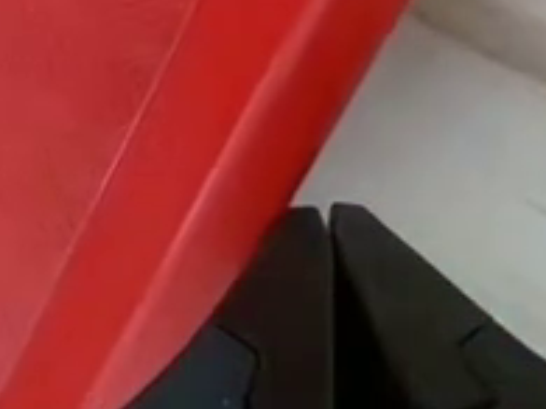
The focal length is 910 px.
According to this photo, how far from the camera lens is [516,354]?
72 mm

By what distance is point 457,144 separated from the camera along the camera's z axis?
124 millimetres

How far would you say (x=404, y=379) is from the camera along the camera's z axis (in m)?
0.070

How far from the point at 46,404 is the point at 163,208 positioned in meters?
0.039

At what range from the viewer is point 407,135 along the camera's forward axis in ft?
0.407

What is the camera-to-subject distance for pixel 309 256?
90mm

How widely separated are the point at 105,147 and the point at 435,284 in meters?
0.061

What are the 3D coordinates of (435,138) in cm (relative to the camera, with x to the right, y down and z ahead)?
(2.2, -0.9, 12.4)

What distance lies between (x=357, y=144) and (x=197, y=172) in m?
0.023

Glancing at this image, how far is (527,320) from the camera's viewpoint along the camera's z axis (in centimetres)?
13.3

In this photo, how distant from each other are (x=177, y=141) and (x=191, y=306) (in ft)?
0.072

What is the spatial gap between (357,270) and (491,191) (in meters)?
0.046

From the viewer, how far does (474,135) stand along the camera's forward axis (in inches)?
4.85

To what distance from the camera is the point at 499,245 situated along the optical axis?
129mm

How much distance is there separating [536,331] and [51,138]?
0.074 metres

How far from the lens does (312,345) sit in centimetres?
7.2

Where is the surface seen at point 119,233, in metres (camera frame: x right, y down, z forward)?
(-0.022, 0.004, 0.129)

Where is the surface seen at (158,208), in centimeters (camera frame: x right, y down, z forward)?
(-1.6, 0.0, 12.4)
